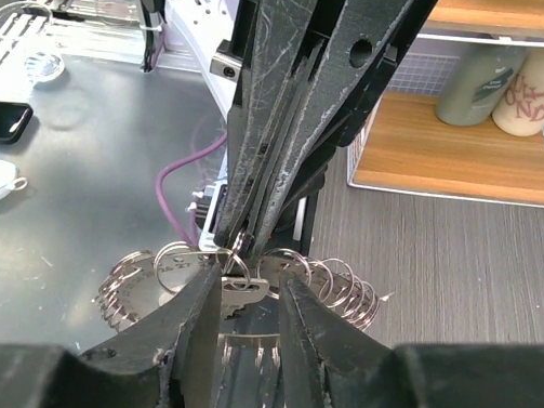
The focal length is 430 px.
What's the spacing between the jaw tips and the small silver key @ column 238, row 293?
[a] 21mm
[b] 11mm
a
